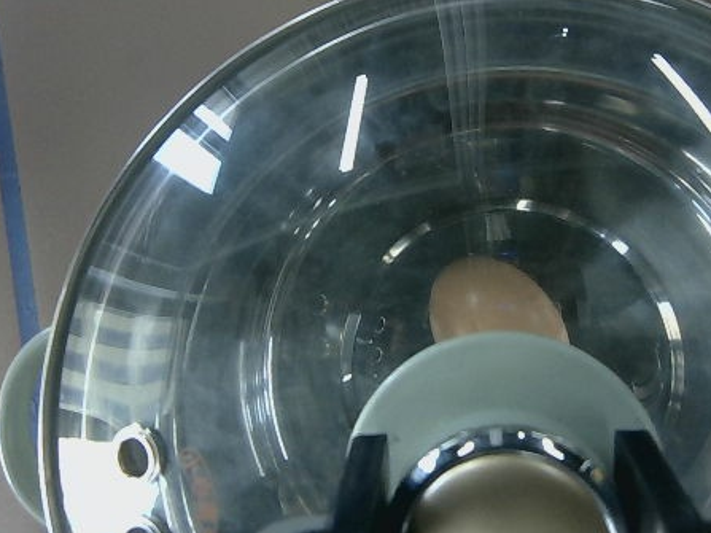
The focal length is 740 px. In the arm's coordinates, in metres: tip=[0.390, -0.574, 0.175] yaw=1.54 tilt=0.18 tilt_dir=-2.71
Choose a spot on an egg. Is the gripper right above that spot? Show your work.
Egg: at (481, 293)
Going straight down, the gripper lands at: (500, 473)
Gap right in the image ≈ -0.007 m
Gap up in the image ≈ 0.033 m
Image right, in the arm's axes = (cos(yaw), sin(yaw)) = (cos(1.54), sin(1.54)) = (0.031, 1.000)
Image up, in the arm's axes = (-sin(yaw), cos(yaw)) = (-1.000, 0.031)
Move = gap right * image right + gap up * image up = -0.007 * (0.031, 1.000) + 0.033 * (-1.000, 0.031) = (-0.033, -0.006) m
New position = tip + move = (0.390, -0.574) + (-0.033, -0.006) = (0.357, -0.580) m
Distance to move = sqrt((-0.033)^2 + (-0.006)^2) = 0.034 m
Lined up (within 0.02 m)? 0.034 >= 0.02, so no
